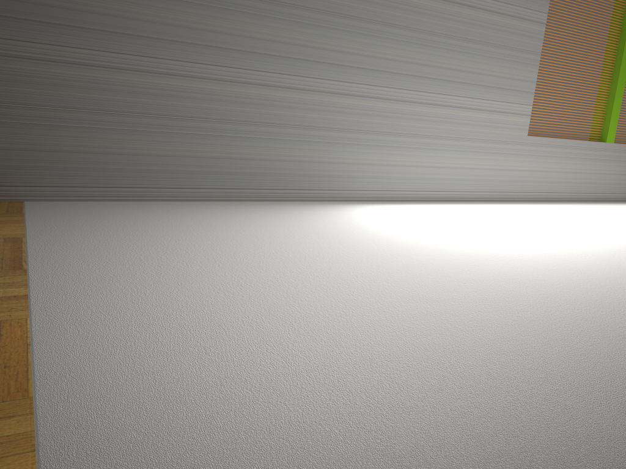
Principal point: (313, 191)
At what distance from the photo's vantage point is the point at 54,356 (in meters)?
1.54

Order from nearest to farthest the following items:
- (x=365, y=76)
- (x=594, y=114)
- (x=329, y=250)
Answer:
(x=329, y=250), (x=365, y=76), (x=594, y=114)

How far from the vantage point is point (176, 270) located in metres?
2.37

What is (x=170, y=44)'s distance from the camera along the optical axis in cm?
357

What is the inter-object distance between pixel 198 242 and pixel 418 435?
1753mm

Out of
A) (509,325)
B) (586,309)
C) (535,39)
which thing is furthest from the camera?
(535,39)

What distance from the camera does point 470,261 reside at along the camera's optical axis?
3.01 meters

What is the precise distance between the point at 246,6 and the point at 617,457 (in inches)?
131

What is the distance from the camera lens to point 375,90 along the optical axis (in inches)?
173

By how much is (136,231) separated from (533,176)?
13.5ft

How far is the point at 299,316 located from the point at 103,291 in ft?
2.46

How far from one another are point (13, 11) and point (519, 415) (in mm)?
3273

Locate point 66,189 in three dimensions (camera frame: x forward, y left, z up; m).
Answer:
(3.44, 1.57, 0.01)

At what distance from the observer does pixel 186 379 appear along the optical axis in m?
1.49

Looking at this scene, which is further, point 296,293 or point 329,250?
point 329,250

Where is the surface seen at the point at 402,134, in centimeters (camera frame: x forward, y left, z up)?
(461, -76, 49)

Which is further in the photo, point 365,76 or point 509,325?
point 365,76

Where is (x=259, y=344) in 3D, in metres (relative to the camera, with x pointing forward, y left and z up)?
(1.75, 0.17, -0.49)

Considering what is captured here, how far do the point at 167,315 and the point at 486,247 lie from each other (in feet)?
7.17

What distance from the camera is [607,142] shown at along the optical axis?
5.96m

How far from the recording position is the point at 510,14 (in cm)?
493

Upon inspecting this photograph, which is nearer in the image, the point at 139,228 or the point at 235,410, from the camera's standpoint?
the point at 235,410

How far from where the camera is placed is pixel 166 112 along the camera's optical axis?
3.64 metres
